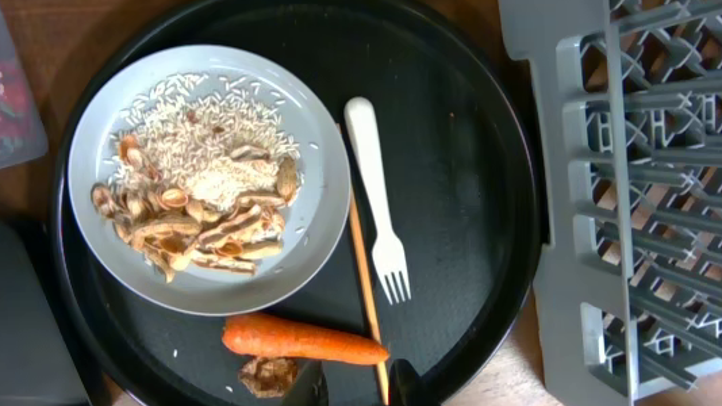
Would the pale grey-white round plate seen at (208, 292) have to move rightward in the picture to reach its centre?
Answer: Yes.
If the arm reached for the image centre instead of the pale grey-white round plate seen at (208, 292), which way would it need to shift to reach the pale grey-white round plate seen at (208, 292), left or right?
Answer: Left.
